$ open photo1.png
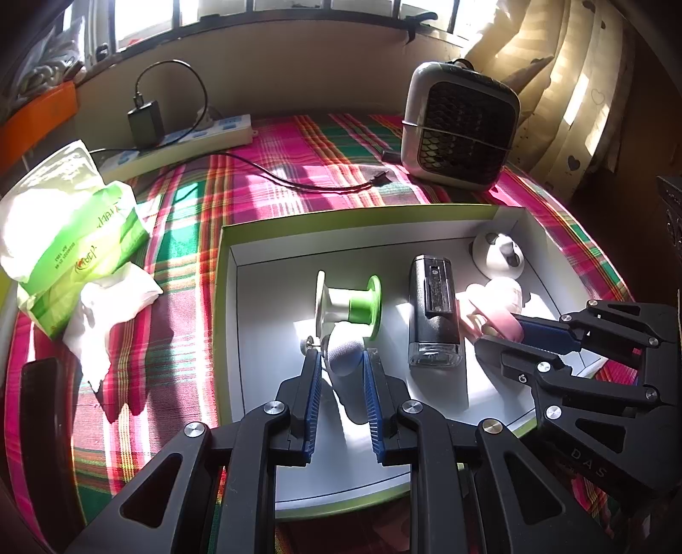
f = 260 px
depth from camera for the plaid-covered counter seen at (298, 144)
11.7 in

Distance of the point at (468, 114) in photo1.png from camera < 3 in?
no

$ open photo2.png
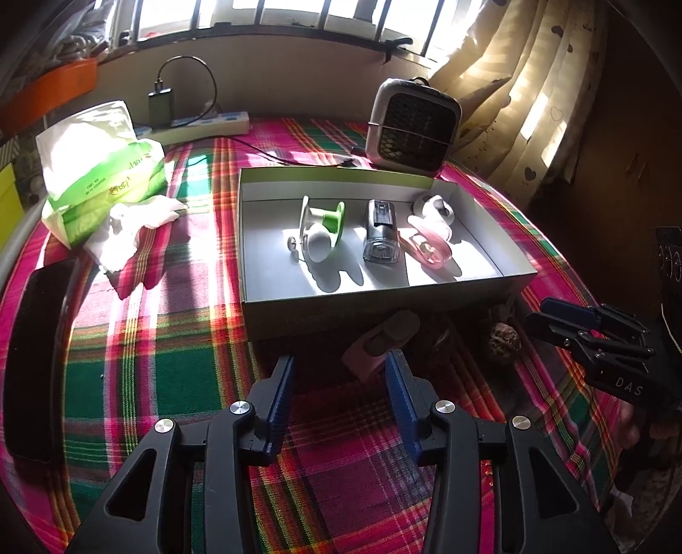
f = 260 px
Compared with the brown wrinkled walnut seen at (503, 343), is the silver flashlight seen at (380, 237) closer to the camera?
no

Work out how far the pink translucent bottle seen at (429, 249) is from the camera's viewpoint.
7.9 in

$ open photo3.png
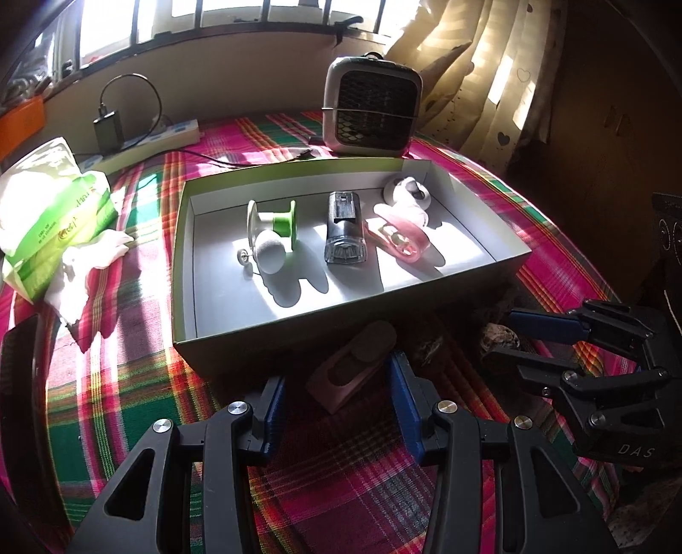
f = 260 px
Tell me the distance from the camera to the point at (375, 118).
10.3 in

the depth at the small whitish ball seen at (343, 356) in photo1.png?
4.4 in

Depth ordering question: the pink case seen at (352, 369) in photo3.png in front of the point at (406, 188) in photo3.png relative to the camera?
yes

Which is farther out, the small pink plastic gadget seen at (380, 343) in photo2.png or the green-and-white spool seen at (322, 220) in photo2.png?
the green-and-white spool

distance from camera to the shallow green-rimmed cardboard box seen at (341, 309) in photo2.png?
5.3 in

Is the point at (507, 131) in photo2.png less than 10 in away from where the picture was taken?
no

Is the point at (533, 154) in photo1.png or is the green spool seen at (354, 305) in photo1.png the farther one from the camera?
the point at (533, 154) in photo1.png

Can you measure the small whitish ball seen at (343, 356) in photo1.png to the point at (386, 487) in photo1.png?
2.7 in

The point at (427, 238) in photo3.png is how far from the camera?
7.0 in

